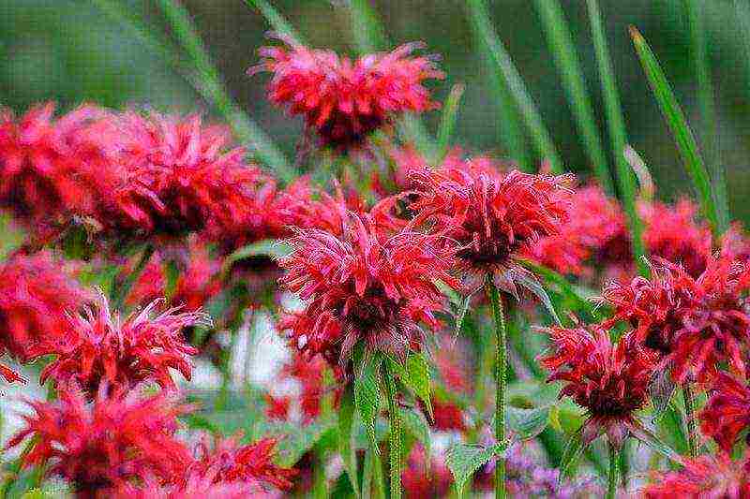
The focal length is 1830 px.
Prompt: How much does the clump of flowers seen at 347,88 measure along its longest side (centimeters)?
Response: 6.9

